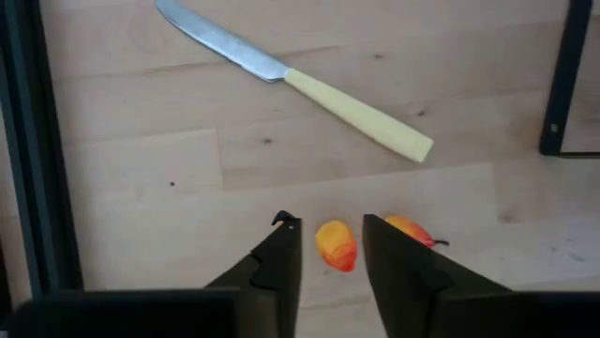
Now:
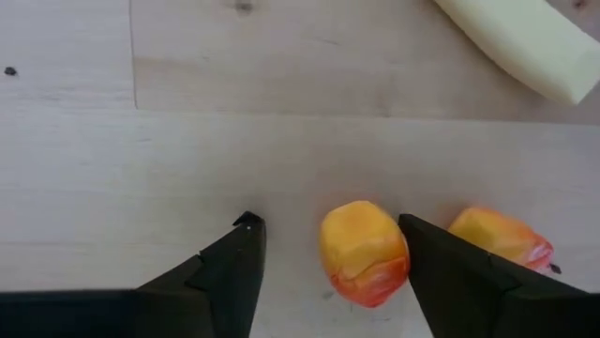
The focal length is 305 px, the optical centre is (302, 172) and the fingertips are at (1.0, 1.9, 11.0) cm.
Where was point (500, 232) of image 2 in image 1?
[398, 224]
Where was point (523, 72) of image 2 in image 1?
[395, 150]
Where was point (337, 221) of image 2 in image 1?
[321, 230]
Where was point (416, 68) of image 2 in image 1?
[350, 154]
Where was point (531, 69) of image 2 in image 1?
[397, 149]
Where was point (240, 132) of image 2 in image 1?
[274, 194]
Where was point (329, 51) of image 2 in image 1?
[309, 153]
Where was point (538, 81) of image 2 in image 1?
[403, 153]
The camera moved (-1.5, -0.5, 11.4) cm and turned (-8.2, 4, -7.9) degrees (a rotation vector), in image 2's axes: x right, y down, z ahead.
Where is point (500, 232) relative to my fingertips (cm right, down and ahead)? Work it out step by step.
Same point in image 1: (398, 224)
Lens distortion: small
With the camera's turn undone = (398, 224) rotated by (8.2, -4, 7.9) degrees = (369, 190)
Parallax in x = 369 - 500 = -131 px
Pixels from centre = 369 - 302 = 67 px
Depth = (focal length * move right - pixels from centre * move ahead) / parallax = (305 * (-1.5) - 67 * 11.4) / (-131) = (-457.5 - 763.8) / (-131) = -1221.3 / (-131) = 9.3 cm
Right of the camera = (x - centre x) * depth / focal length = (500 - 302) * 9.3 / 305 = 6.0 cm
Down from the camera = (y - centre y) * depth / focal length = (232 - 172) * 9.3 / 305 = 1.8 cm
Offset = (right, down, depth) - fingertips = (6.0, 1.8, 9.3) - (1.0, 1.9, 11.0) = (5.0, -0.1, -1.7) cm
Is that point where the fingertips would close? no
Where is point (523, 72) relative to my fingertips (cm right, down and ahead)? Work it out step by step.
Same point in image 1: (395, 150)
Lens distortion: small
With the camera's turn undone = (395, 150) rotated by (8.2, -4, 7.9) degrees = (379, 118)
Parallax in x = 379 - 523 = -144 px
Pixels from centre = 379 - 302 = 77 px
Depth = (focal length * move right - pixels from centre * move ahead) / parallax = (305 * (-1.5) - 77 * 11.4) / (-144) = (-457.5 - 877.8) / (-144) = -1335.3 / (-144) = 9.3 cm
Right of the camera ~ 6.9 cm
Down from the camera ~ -3.1 cm
Offset = (right, down, depth) - fingertips = (6.9, -3.1, 9.3) - (1.0, 1.9, 11.0) = (5.9, -5.0, -1.7) cm
Is that point where the fingertips would close? no
